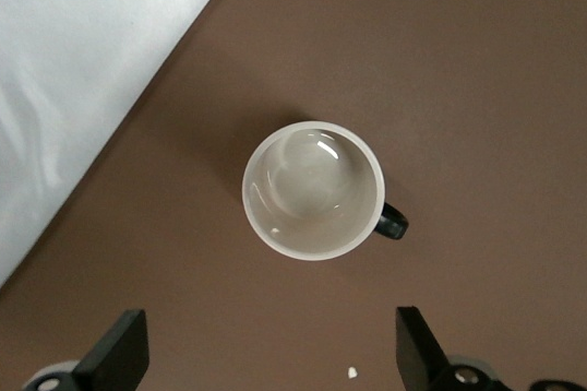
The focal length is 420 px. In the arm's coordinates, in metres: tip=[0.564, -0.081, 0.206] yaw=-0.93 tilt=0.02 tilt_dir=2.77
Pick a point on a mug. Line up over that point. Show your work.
Mug: pixel (313, 182)
Going straight down, the gripper lands at: (289, 200)
Gap right in the picture: about 0.021 m
Gap up in the picture: about 0.016 m
Picture right, in the arm's axes = (cos(yaw), sin(yaw)) = (cos(-0.93), sin(-0.93)) = (0.598, -0.802)
Picture up, in the arm's axes = (-sin(yaw), cos(yaw)) = (0.802, 0.598)
Move = gap right * picture right + gap up * picture up = 0.021 * (0.598, -0.802) + 0.016 * (0.802, 0.598) = (0.025, -0.007) m
Goal = tip + move = (0.564, -0.081) + (0.025, -0.007) = (0.589, -0.088) m
Distance to move = sqrt(0.025^2 + (-0.007)^2) = 0.026 m
Already lined up (within 0.02 m)? 0.026 >= 0.02, so no
